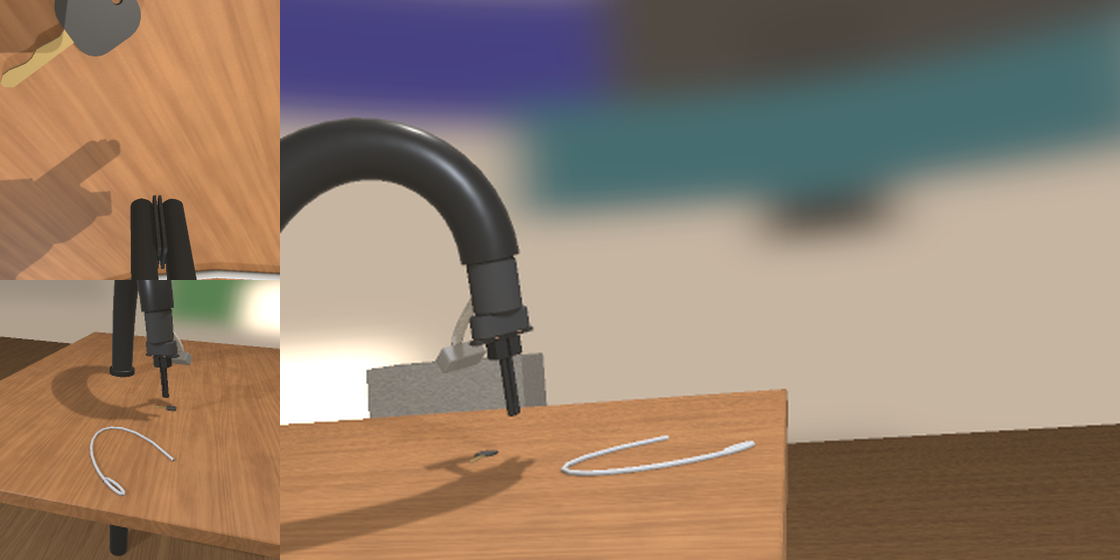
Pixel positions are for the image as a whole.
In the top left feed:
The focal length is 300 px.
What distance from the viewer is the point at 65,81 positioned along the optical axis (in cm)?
12.3

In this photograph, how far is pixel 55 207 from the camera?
0.516ft

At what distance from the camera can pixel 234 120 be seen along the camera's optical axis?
14.9 centimetres

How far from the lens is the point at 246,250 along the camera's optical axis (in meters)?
0.209

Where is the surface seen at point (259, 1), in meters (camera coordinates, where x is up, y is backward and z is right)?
(0.053, -0.122, 0.045)

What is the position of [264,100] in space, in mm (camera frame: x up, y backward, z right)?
(18, -146, 58)

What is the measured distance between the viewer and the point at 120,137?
14.2 cm

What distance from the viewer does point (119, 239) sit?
180 millimetres

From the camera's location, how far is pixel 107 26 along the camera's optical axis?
0.112m

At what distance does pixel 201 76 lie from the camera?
0.134 meters
